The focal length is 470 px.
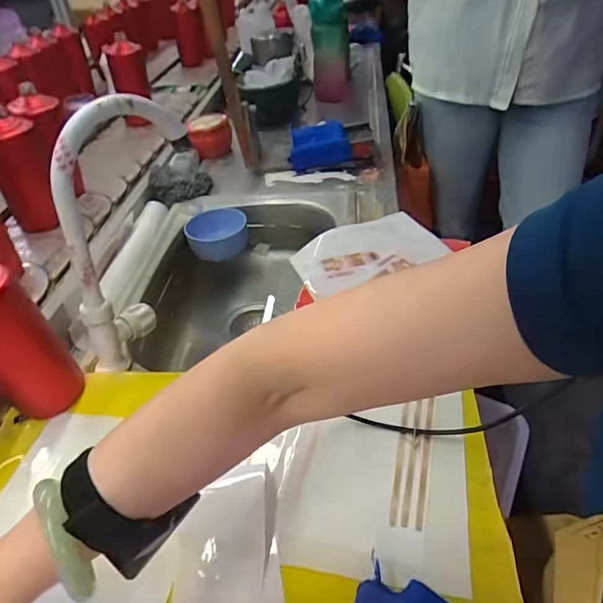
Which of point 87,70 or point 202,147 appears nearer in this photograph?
point 202,147

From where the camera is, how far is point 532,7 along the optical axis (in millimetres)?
826

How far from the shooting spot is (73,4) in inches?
63.62

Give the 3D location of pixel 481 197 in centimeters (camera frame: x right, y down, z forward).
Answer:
(47.7, -27.4, 123.7)

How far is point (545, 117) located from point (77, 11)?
5.184 ft

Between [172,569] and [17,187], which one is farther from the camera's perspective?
[17,187]

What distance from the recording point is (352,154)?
3.221 ft

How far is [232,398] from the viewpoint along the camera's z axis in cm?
27.6

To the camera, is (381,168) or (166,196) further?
(381,168)

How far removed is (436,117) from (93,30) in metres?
1.145

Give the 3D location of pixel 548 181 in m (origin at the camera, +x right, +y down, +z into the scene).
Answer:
(0.559, -0.273, 1.062)

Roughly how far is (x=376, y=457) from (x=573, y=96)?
89.6 cm

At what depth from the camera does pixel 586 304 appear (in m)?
0.200

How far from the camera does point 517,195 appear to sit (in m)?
1.056

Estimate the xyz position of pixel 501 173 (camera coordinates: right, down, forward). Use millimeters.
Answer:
(428, -274, 1000)

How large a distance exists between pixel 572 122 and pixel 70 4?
5.430 feet

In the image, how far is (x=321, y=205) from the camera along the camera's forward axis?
883mm

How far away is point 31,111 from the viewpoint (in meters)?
0.800

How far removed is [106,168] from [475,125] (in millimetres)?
807

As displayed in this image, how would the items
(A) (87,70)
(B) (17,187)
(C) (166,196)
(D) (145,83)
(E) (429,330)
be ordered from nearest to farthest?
(E) (429,330)
(B) (17,187)
(C) (166,196)
(D) (145,83)
(A) (87,70)

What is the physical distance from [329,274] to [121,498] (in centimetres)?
46.1

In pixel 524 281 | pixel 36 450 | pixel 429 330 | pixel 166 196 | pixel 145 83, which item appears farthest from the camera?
pixel 145 83

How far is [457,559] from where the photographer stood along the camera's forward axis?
0.370 meters
